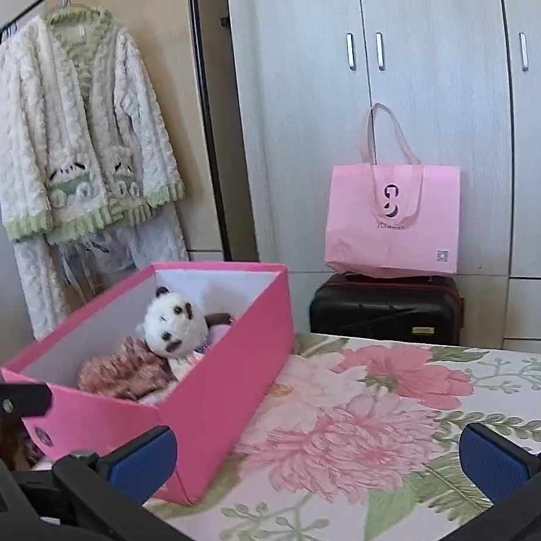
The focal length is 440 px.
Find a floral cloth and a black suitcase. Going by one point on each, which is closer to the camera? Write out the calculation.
Floral cloth: at (347, 453), depth ≈ 39.0 cm
Black suitcase: at (416, 309), depth ≈ 96.8 cm
Depths: 39.0 < 96.8
Answer: floral cloth
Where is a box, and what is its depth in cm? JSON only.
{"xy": [209, 407], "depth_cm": 35.8}
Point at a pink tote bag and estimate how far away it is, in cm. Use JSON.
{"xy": [393, 221], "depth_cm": 98.8}
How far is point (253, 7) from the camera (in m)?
0.914
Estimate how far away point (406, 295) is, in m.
0.999
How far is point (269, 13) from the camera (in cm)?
91.5
